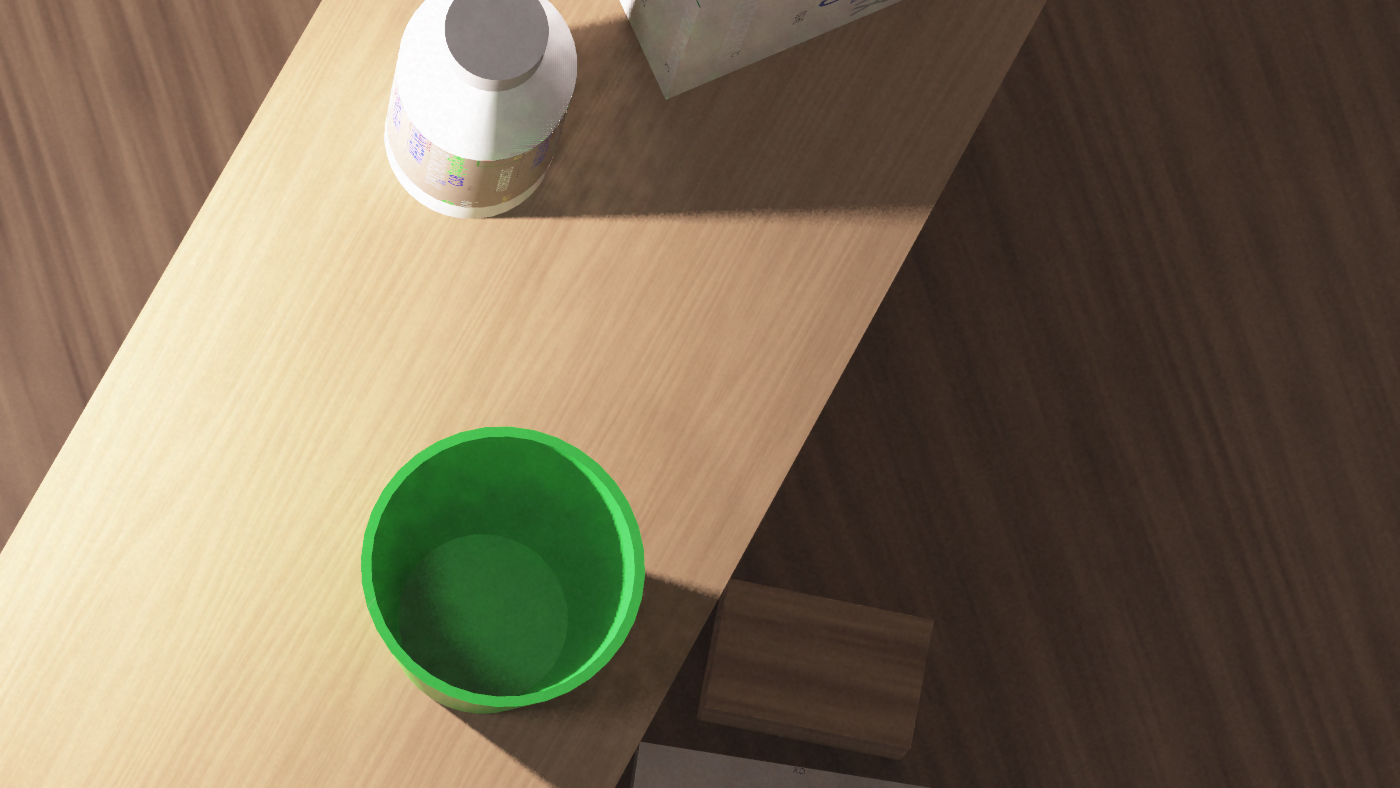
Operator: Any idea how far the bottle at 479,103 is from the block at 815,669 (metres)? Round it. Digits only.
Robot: 0.6
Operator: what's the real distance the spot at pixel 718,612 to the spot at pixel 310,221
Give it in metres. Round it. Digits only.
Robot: 0.5
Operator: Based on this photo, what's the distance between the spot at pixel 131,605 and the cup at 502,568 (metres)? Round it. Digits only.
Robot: 0.1
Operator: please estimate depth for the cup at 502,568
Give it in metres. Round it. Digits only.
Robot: 1.8
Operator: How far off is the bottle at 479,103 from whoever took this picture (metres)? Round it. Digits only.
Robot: 1.7
